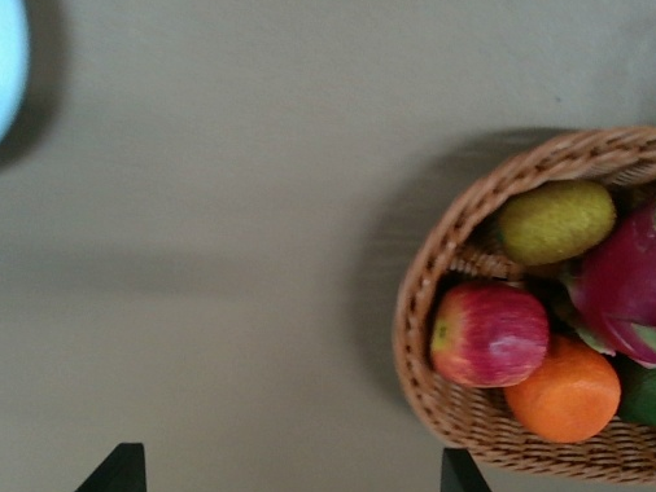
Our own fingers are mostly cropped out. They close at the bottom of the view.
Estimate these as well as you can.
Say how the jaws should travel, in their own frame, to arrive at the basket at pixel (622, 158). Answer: Right 17.6 cm / up 12.3 cm / forward 12.5 cm.
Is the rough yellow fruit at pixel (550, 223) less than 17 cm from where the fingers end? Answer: Nope.
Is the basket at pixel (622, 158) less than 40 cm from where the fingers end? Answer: Yep.
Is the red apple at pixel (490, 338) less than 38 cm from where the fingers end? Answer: Yep.
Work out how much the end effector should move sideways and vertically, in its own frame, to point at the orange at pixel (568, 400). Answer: Right 16.6 cm / down 2.5 cm.
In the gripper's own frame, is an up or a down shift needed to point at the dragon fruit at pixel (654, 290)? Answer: Up.
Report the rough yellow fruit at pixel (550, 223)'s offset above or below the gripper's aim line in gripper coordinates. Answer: Up 8.8 cm.
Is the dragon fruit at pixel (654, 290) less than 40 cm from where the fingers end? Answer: Yep.
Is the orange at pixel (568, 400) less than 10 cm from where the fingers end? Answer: Nope.
